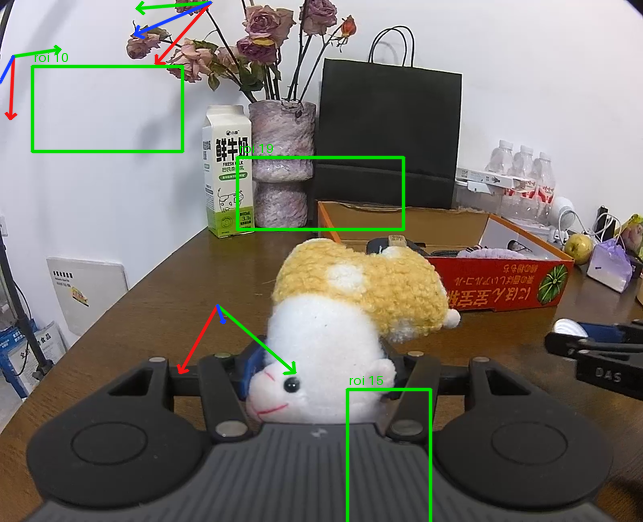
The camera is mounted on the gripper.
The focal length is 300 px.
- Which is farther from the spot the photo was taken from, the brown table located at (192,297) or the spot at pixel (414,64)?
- The spot at pixel (414,64) is the farther one.
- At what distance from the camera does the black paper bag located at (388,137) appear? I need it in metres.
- Around 0.476m.
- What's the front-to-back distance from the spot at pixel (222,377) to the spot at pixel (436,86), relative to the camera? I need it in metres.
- 0.341m, approximately.
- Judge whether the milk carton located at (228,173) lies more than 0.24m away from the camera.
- Yes
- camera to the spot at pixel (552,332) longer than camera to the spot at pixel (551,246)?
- No
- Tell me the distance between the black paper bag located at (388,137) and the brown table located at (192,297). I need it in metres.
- Around 0.402m, point to point.
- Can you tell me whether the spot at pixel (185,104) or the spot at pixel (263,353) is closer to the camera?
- It looks like the spot at pixel (263,353) is nearer.
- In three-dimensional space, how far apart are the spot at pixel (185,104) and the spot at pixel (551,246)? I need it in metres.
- ~0.760m
